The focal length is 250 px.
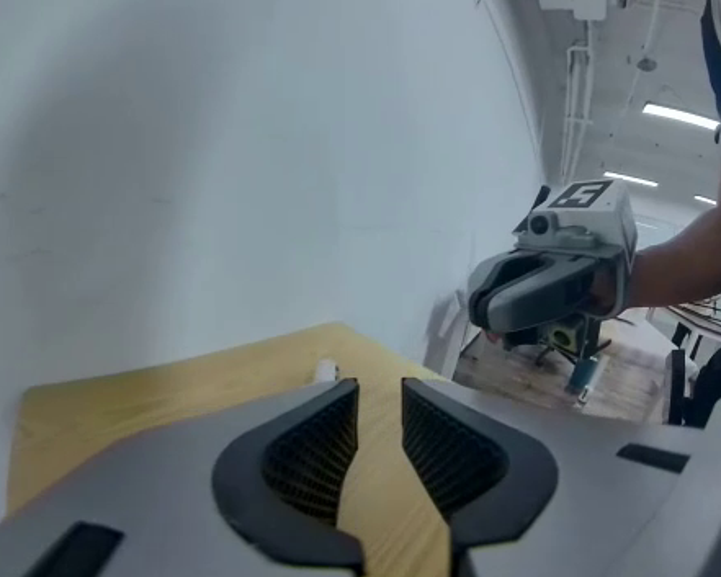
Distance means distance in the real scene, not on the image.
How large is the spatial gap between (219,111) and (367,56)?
0.345 metres

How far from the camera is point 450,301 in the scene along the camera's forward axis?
1.217m

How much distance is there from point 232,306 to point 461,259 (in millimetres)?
1055

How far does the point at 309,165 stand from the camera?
1.371 feet

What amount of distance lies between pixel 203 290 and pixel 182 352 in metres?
0.114

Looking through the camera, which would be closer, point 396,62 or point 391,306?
point 396,62

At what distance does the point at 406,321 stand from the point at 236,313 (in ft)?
2.060

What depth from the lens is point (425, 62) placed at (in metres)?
0.515

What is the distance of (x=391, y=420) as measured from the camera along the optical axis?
33.1 cm

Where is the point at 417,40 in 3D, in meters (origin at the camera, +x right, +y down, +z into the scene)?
(0.146, -0.665, 0.459)

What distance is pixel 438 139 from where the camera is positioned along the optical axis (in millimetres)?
683

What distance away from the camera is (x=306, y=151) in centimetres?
40.2

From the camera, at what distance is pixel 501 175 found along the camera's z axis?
128.0 cm

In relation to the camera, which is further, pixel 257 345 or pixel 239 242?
pixel 257 345

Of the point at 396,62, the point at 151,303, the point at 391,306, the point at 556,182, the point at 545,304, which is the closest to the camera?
the point at 545,304

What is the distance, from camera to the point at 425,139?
63.3cm

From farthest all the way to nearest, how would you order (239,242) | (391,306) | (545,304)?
(391,306) → (239,242) → (545,304)

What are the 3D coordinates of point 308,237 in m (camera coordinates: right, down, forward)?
(-0.105, -0.099, 0.478)

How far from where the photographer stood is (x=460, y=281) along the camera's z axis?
4.055 feet

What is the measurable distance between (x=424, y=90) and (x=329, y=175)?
422 millimetres

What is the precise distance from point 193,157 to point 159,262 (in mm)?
155

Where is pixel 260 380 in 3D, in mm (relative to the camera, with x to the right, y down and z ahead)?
(-157, 147, 376)

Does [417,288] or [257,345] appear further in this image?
[417,288]
